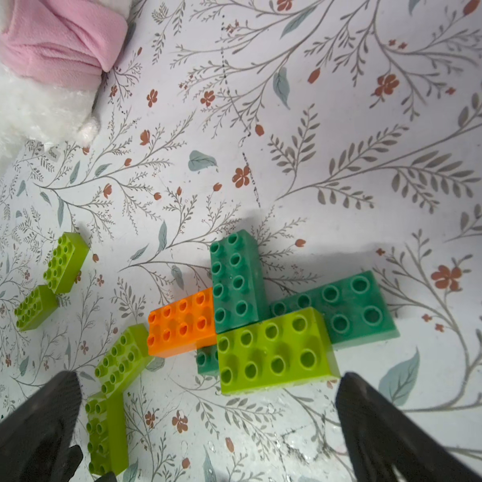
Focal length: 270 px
the lime green brick at (277,352) longest dimension = 2.6 in.
the orange brick at (180,322) vs the lime green brick at (277,352) farther = The orange brick.
